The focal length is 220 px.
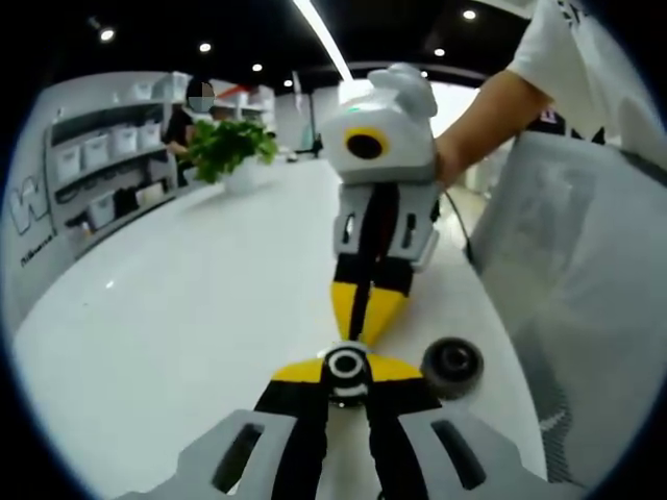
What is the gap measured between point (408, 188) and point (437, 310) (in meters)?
0.11

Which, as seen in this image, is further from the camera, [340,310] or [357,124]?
[340,310]

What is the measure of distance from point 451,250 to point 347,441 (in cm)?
25.4

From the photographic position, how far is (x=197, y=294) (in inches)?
8.49

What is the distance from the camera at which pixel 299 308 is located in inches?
7.65

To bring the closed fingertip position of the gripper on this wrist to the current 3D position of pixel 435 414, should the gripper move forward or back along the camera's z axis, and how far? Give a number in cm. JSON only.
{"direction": "back", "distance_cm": 6.3}

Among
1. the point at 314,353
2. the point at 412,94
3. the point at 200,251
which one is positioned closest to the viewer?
the point at 412,94

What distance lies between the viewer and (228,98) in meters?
2.42

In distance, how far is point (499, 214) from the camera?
0.738ft

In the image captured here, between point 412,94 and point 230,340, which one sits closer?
point 412,94

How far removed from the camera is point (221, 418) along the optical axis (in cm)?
9.8

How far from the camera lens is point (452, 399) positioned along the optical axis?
0.10m

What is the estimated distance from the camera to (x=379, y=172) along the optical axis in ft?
0.49

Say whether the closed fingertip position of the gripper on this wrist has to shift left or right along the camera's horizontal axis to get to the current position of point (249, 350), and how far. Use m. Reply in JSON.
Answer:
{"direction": "left", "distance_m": 0.075}

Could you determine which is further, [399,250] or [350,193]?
[350,193]

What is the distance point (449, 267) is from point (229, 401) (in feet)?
0.82

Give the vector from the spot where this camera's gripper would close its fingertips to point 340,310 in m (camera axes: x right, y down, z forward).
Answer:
(-0.004, -0.020, 0.035)

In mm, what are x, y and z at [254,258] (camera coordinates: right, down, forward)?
(-116, 4, 281)

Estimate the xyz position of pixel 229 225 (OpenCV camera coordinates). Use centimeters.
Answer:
(-23.1, -6.3, 41.5)

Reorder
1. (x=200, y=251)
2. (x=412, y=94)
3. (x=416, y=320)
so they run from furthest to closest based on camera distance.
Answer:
(x=200, y=251)
(x=416, y=320)
(x=412, y=94)

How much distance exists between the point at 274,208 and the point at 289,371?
45.1cm

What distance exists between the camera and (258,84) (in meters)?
3.13

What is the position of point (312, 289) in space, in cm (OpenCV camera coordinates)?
(-2.9, 3.3, 21.9)

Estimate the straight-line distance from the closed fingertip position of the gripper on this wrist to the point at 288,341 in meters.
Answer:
0.06

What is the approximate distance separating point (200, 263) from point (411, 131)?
0.31m

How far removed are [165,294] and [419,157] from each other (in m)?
0.31

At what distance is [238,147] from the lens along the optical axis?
1.977 ft
